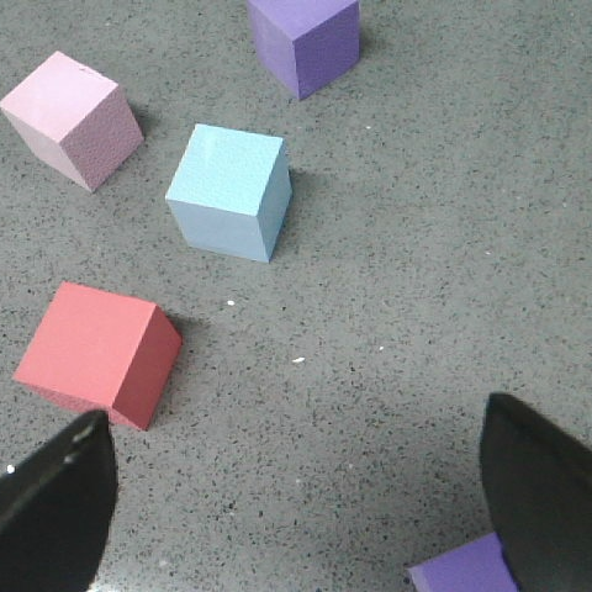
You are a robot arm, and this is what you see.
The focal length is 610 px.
depth of the purple cube seen at [305, 37]
(a) 94 cm (b) 206 cm (c) 43 cm (d) 20 cm
=> (c) 43 cm
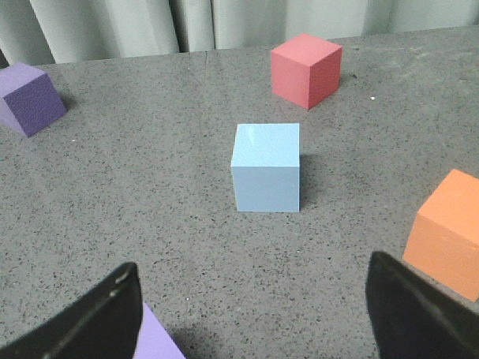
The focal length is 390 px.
depth of the orange cube seen at [456, 240]
(a) 16 cm (b) 10 cm (c) 27 cm (d) 6 cm
=> (c) 27 cm
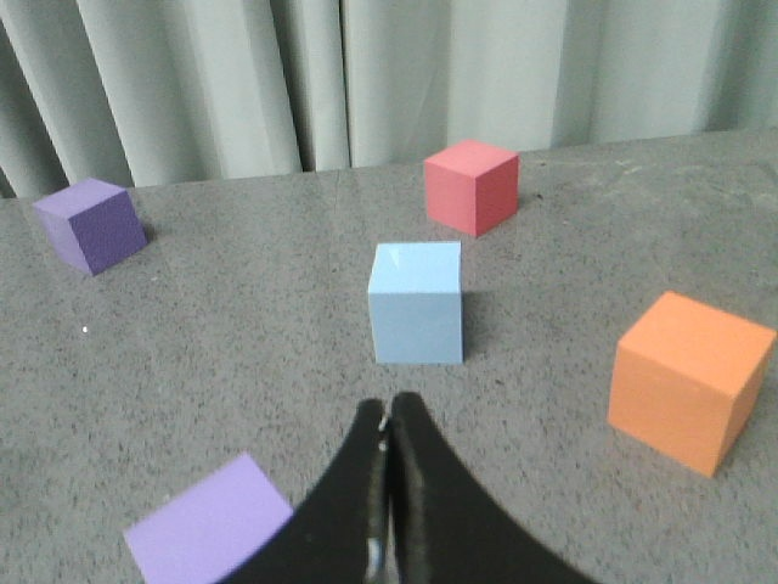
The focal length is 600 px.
depth of the orange cube seen at [689, 365]
(a) 64 cm (b) 30 cm
=> (b) 30 cm
